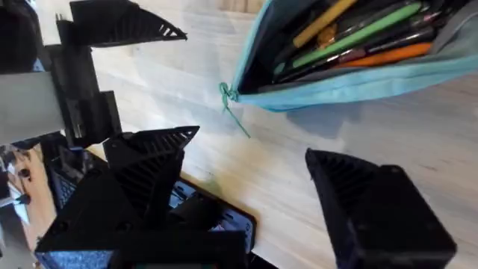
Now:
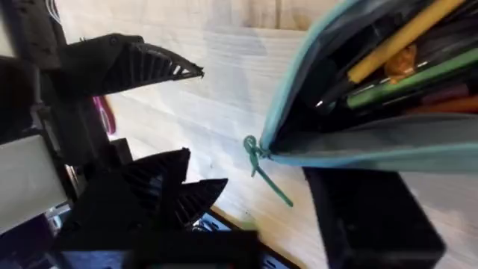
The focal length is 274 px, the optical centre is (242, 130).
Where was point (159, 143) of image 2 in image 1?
[131, 116]
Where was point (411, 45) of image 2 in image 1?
[333, 23]
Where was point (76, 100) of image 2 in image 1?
[83, 45]
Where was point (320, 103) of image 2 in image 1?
[274, 62]
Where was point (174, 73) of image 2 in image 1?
[164, 35]
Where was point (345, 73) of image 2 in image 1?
[291, 40]
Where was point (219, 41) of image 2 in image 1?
[196, 21]
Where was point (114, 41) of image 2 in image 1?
[121, 0]
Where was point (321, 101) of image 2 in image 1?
[275, 61]
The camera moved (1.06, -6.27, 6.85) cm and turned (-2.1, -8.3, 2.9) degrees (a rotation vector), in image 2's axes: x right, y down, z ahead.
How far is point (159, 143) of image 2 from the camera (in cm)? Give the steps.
In image 1: (131, 116)
Lens distortion: small
With the camera's turn undone = (131, 116) rotated by (2.1, 8.3, -2.9) degrees = (174, 111)
Shift in y = 111 - 143 = -32 px
Pixels from centre = 111 - 130 = -19 px
Depth = (focal length · move down - pixels from centre · move ahead) / shift = (274 · (-6.27) - (-19) · 6.85) / (-32) = (-1717.98 - (-130.15)) / (-32) = -1587.83 / (-32) = 49.6 cm
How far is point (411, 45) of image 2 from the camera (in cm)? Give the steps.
In image 1: (333, 23)
Lens distortion: small
With the camera's turn undone = (333, 23) rotated by (2.1, 8.3, -2.9) degrees = (375, -2)
Shift in y = -2 - 45 = -47 px
Pixels from centre = -2 - 130 = -132 px
Depth = (focal length · move down - pixels from centre · move ahead) / shift = (274 · (-6.27) - (-132) · 6.85) / (-47) = (-1717.98 - (-904.2)) / (-47) = -813.78 / (-47) = 17.3 cm
